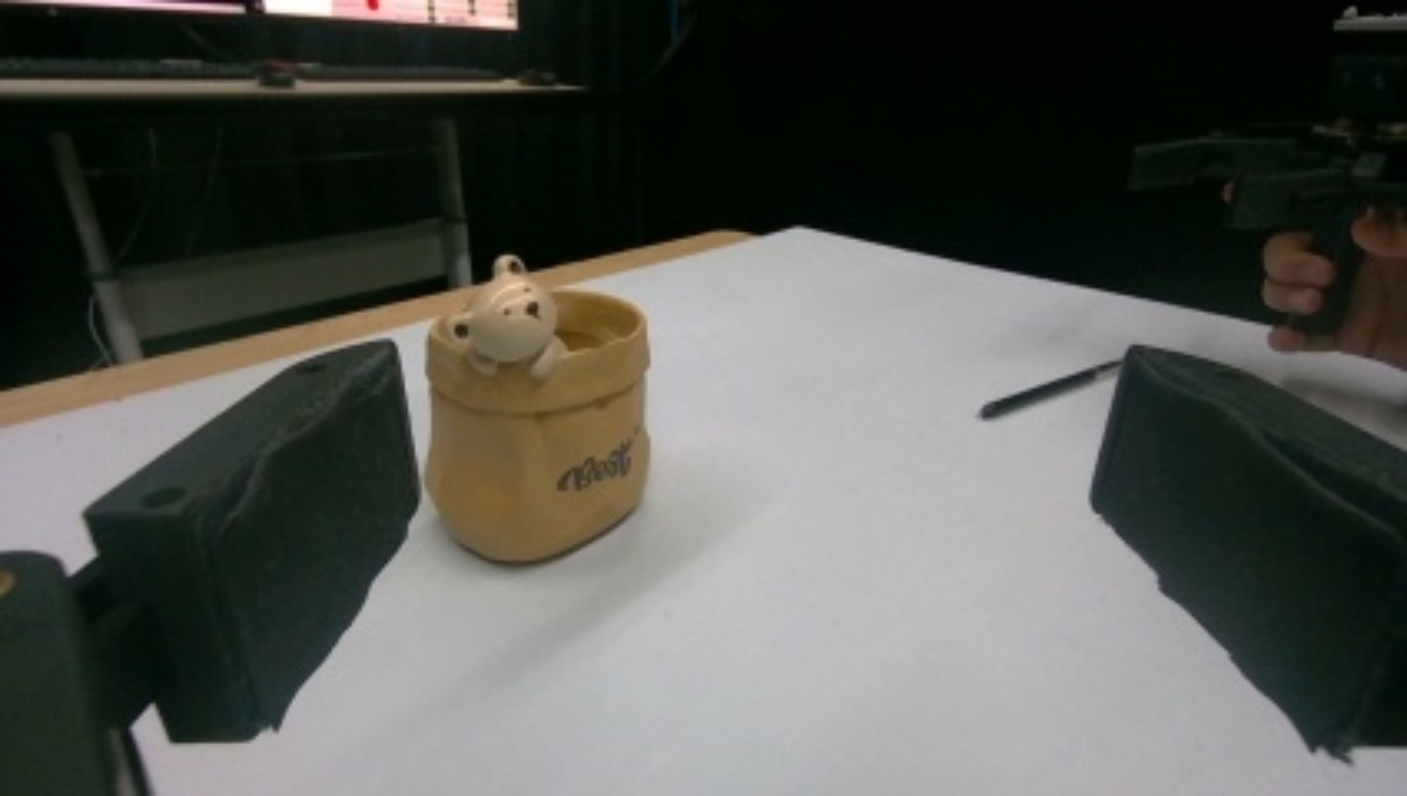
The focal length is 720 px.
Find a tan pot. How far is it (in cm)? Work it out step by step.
Position in the image: (539, 439)
Edge pixels: (433, 427), (645, 427)
Size in the image = 645 - 433 = 212 px
True size: about 7.5 cm
Depth = focal length * true size / size in the image = 720 * 7.5 / 212 = 25.5 cm
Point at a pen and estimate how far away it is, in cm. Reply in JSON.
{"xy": [1093, 373], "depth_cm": 43.7}
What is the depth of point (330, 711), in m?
0.199
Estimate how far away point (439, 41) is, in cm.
179.7
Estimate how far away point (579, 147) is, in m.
2.590
